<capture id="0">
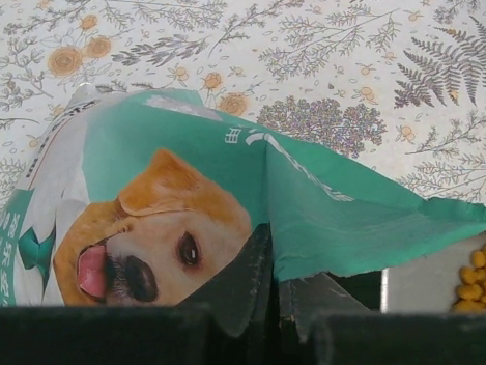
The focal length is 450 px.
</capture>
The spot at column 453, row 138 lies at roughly 43 cm from the camera.
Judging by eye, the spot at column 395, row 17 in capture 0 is 48 cm from the camera.
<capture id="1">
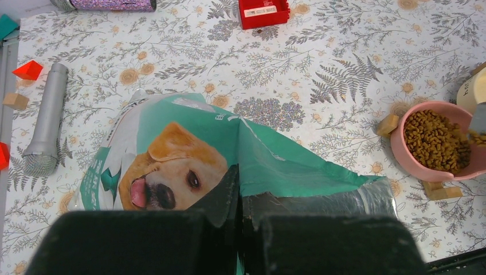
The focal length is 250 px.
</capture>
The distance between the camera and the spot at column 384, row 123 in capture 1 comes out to 41 cm.
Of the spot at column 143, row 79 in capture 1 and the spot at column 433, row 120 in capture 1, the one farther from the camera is the spot at column 143, row 79 in capture 1.
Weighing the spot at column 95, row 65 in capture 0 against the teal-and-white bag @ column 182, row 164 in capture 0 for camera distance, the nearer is the teal-and-white bag @ column 182, row 164 in capture 0.
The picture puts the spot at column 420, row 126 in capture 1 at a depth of 38 cm.
